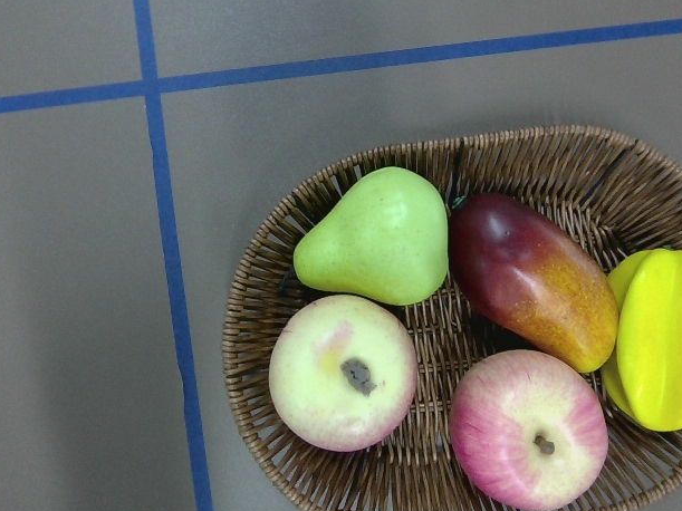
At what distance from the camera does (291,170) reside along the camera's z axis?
13.21 inches

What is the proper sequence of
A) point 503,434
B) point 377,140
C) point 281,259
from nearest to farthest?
point 503,434 → point 281,259 → point 377,140

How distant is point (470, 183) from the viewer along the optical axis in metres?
0.321

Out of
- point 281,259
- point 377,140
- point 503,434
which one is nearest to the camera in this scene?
point 503,434

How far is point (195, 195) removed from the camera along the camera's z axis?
1.089 ft

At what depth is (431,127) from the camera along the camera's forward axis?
0.340 m

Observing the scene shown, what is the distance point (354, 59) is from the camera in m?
0.340

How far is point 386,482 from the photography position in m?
0.303

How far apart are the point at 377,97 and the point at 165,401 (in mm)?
239

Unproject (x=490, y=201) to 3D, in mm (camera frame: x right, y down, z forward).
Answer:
(84, -30, 288)

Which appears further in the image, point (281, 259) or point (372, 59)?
point (372, 59)

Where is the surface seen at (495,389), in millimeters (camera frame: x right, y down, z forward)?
(77, 67, 256)

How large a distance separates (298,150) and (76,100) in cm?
14.5

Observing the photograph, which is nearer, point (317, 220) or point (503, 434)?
point (503, 434)

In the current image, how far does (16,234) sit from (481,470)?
0.307 meters

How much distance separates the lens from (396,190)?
0.266 meters

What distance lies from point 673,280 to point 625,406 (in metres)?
0.074

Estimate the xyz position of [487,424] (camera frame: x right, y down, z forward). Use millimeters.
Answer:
(72, 83, 253)

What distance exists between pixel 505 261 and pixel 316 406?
12.3 cm

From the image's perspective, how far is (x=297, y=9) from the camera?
1.112 feet

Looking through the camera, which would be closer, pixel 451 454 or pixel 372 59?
pixel 451 454

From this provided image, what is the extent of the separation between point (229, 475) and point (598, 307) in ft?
0.792

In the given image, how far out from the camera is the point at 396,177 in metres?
0.271
